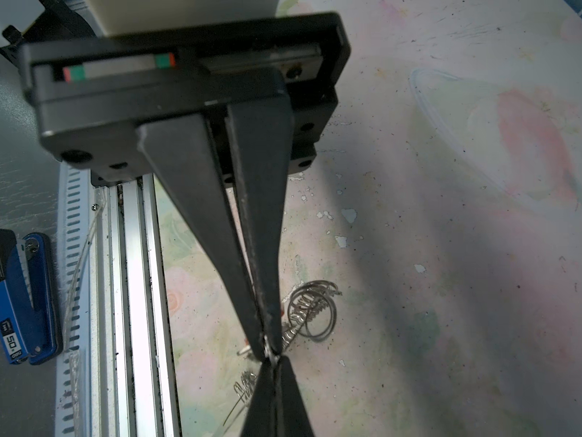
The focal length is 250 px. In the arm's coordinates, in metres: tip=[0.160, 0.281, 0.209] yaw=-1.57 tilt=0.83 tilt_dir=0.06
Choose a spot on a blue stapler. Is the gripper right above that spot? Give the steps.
Blue stapler: pixel (23, 304)
Spot straight below the gripper: (281, 341)
Gap right in the image: about -0.295 m
Gap up in the image: about 0.032 m
Image right, in the arm's axes = (cos(yaw), sin(yaw)) = (cos(-1.57), sin(-1.57)) = (0.001, -1.000)
Image up, in the arm's axes = (-sin(yaw), cos(yaw)) = (1.000, 0.001)
Move = gap right * image right + gap up * image up = -0.295 * (0.001, -1.000) + 0.032 * (1.000, 0.001) = (0.032, 0.295) m
Target = tip + move = (0.160, 0.281) + (0.032, 0.295) = (0.192, 0.576) m
Distance to move = sqrt(0.032^2 + 0.295^2) = 0.297 m
Lined up (within 0.02 m)? 0.297 >= 0.02, so no
